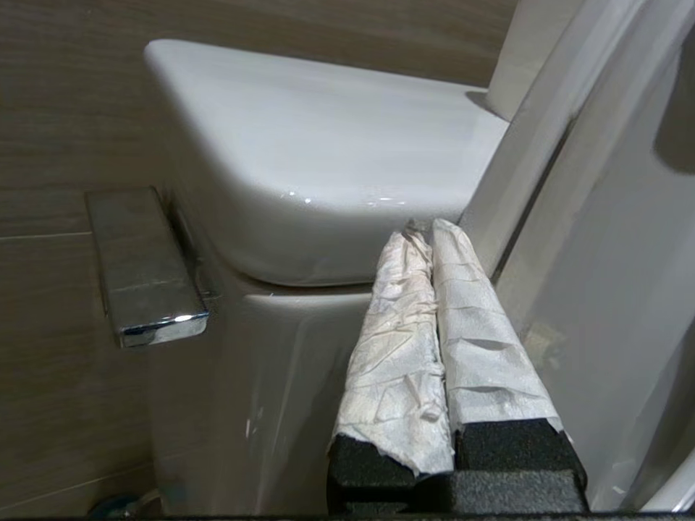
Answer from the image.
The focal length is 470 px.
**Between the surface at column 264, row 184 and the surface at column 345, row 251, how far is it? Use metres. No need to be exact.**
0.03

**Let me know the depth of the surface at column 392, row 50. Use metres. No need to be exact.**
0.42

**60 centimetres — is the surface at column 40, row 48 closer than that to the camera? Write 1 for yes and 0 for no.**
1

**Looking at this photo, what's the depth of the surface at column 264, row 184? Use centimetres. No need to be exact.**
14

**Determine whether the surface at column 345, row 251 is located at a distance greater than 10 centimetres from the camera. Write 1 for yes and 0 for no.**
1

